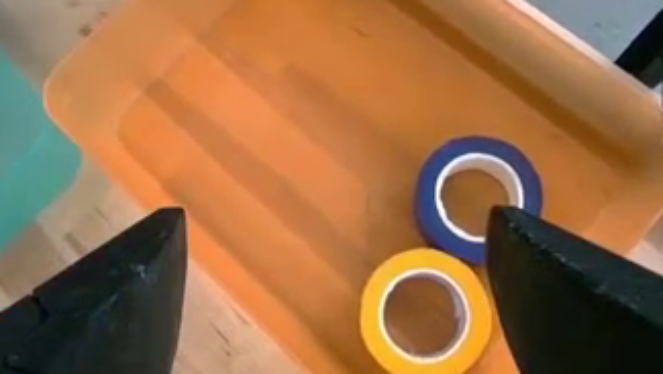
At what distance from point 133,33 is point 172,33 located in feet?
0.100

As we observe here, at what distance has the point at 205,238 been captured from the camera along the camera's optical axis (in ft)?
1.190

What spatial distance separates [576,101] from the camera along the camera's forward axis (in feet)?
1.125

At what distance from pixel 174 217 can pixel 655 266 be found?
0.311m

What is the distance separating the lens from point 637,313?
0.241ft

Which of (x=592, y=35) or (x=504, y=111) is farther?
(x=592, y=35)

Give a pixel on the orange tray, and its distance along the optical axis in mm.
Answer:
(292, 58), 379 mm

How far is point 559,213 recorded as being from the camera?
0.353m

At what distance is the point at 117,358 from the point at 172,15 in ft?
1.007

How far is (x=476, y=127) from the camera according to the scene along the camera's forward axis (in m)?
0.364

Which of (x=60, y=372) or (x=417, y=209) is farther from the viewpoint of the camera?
(x=417, y=209)

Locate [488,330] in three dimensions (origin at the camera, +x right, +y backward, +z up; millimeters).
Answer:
(72, -321, -65)

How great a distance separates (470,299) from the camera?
1.065ft

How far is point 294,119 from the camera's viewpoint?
1.223 ft

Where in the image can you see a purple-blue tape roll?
(476, 193)

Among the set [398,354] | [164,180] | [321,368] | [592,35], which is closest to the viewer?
[398,354]

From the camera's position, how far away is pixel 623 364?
7.6 centimetres

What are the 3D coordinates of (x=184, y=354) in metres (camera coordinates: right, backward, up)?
(-0.078, -0.352, -0.087)

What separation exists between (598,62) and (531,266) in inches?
10.02
